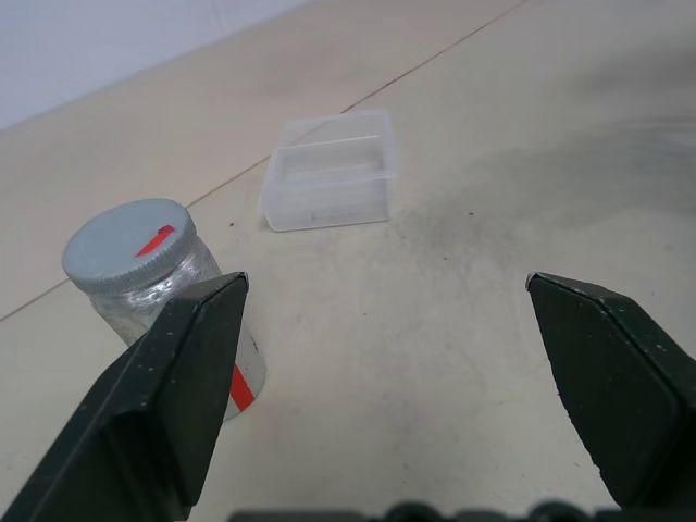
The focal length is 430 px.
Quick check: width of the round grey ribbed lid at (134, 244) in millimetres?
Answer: 46 millimetres
